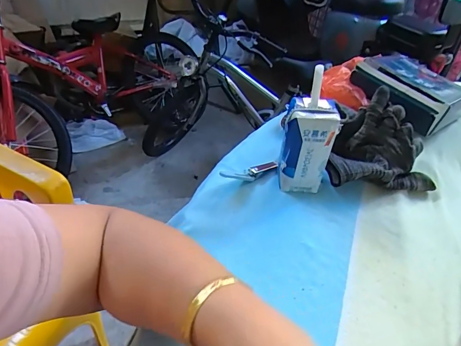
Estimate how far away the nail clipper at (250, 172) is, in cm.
43.6
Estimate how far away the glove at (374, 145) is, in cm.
44.1
